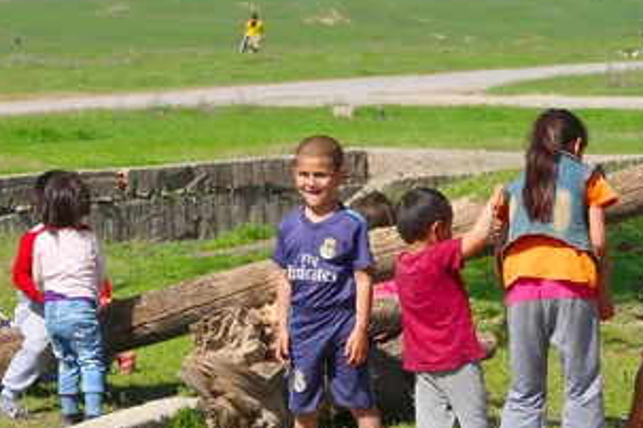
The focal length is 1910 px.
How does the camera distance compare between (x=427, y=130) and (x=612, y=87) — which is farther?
(x=612, y=87)

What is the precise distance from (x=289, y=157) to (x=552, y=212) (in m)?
13.7

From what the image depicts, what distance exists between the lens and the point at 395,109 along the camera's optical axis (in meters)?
31.7

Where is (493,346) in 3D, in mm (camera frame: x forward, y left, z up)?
(9035, -813, -627)

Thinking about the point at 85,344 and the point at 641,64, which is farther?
the point at 641,64

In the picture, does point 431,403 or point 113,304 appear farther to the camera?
point 113,304

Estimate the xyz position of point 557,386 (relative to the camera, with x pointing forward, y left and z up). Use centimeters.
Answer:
(1033, -128, -94)

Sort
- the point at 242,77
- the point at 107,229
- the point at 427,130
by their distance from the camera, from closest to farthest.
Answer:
the point at 107,229, the point at 427,130, the point at 242,77

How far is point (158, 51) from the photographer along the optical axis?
6727cm

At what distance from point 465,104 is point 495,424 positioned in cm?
2316

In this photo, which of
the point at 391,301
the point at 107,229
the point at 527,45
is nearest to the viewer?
the point at 391,301

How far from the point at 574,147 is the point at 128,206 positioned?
40.0 feet

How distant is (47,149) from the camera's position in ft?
82.6

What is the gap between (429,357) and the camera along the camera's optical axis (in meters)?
7.63

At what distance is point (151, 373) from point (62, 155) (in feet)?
42.9

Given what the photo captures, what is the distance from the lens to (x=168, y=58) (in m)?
59.9

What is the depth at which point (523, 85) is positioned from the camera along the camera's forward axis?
38.9 m

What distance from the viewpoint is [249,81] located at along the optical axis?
44.0m

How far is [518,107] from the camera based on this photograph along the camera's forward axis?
31765 millimetres

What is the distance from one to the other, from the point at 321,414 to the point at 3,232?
1027 cm

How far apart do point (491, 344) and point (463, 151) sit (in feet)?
43.4

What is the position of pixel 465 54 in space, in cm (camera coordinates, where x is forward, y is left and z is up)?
(5852, -441, 489)

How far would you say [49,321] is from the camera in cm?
954
